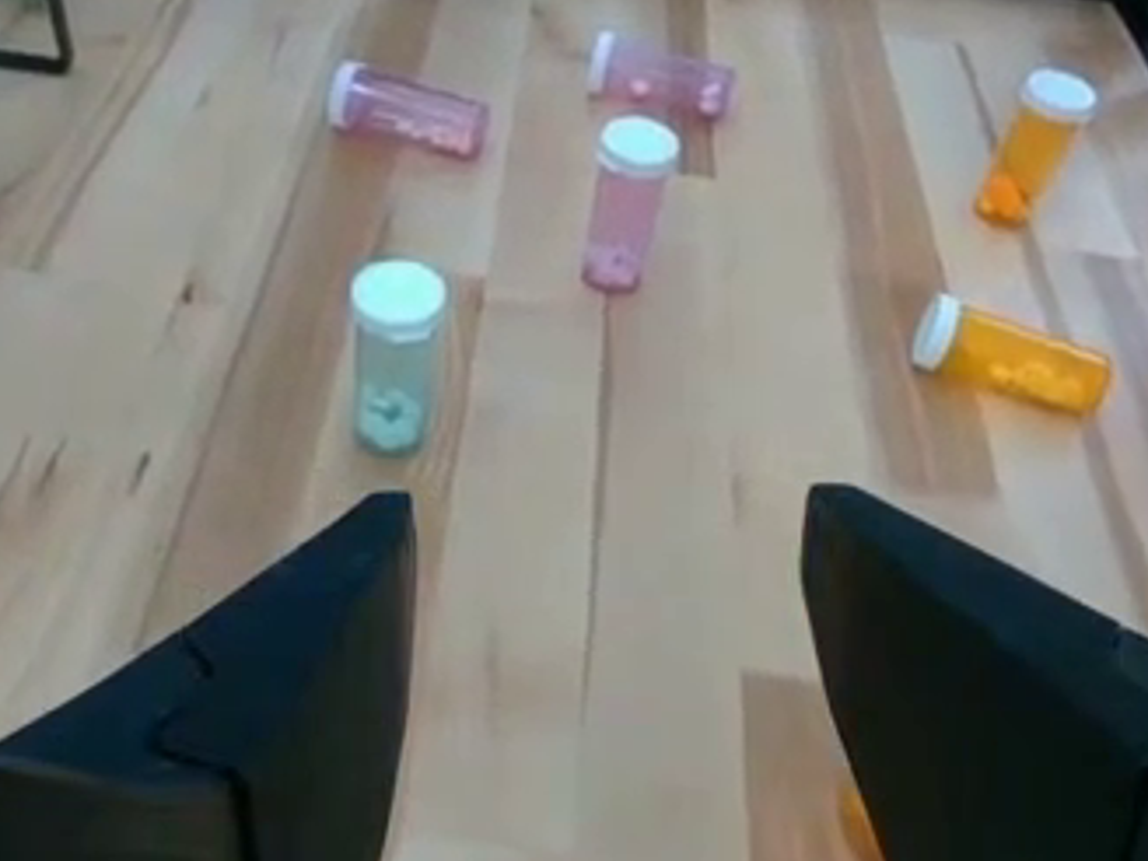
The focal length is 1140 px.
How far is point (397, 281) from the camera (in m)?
0.323
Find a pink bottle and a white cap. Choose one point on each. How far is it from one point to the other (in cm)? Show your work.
Pink bottle: at (638, 159), depth ≈ 37.6 cm
White cap: at (397, 285), depth ≈ 32.1 cm
Gap across the image ≈ 8.7 cm
Depth gap = 37.6 − 32.1 = 5.5 cm
Distance = √(gap across the image² + depth gap²) = √(8.7² + 5.5²) = 10.3 cm
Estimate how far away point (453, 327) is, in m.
0.399
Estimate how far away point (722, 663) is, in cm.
31.8
